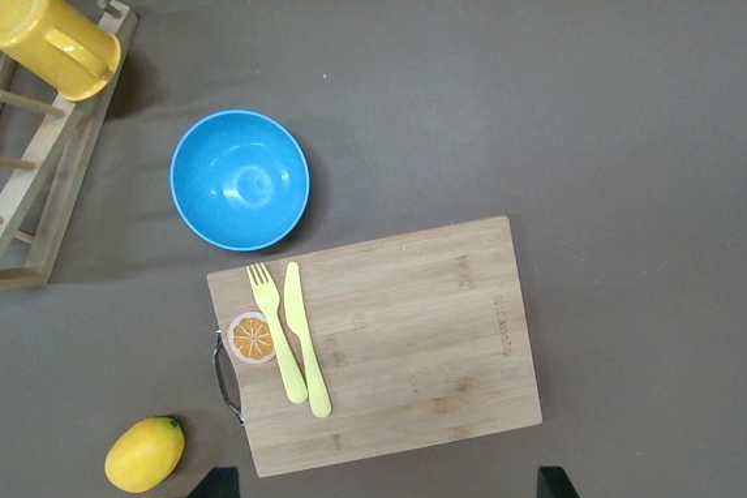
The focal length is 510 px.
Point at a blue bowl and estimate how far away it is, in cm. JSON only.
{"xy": [239, 167], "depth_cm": 52.6}
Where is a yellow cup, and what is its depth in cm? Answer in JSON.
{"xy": [44, 34], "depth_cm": 41.0}
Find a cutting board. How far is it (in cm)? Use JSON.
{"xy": [415, 314], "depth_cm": 55.1}
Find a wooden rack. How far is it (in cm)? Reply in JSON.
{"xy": [59, 151], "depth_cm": 48.5}
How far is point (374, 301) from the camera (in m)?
0.548
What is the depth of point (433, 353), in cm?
55.7
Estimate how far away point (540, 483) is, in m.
0.144
